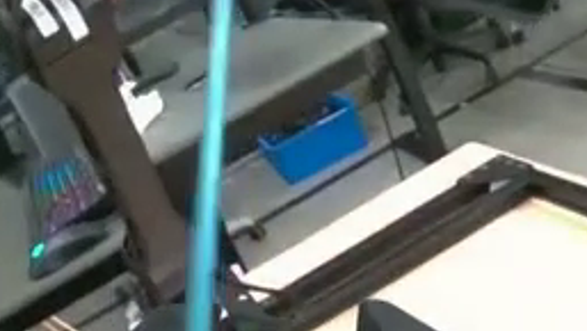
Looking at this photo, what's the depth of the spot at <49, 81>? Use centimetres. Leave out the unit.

53.8

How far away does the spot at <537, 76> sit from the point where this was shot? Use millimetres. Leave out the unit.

3325

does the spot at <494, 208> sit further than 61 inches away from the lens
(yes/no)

No.

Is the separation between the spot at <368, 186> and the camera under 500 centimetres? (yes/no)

Yes.

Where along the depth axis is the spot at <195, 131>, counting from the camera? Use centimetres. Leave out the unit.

106.5

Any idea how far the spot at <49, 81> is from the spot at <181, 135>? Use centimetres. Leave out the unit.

52.7

